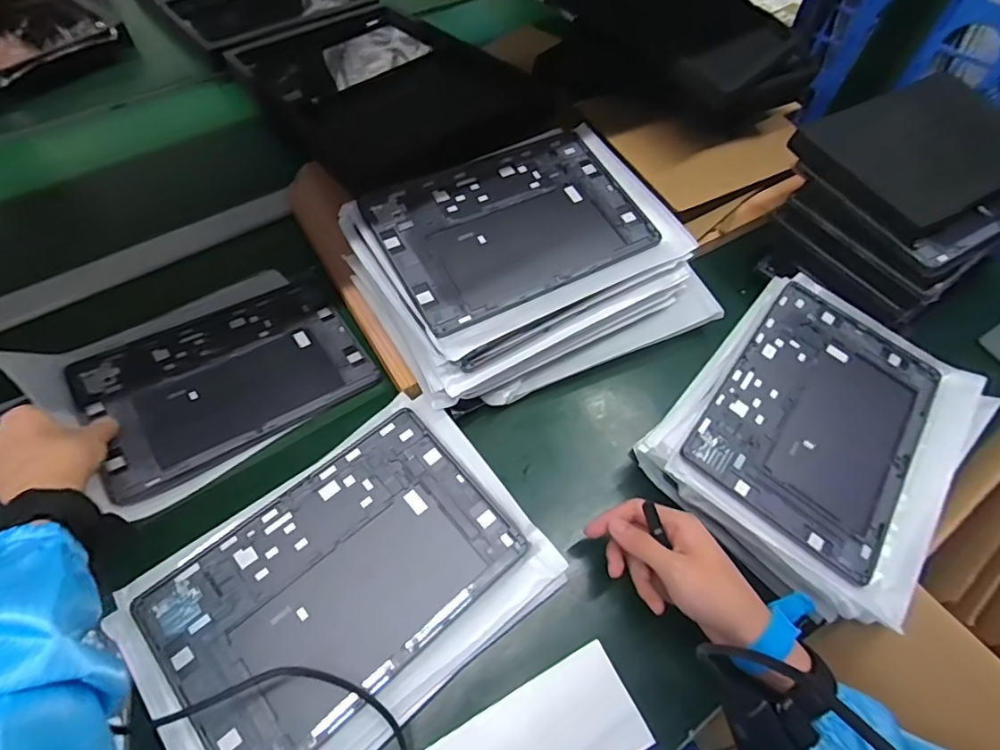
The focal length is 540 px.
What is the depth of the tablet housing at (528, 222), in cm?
52.9
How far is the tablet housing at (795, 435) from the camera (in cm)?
48.5
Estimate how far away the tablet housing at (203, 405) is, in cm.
54.0
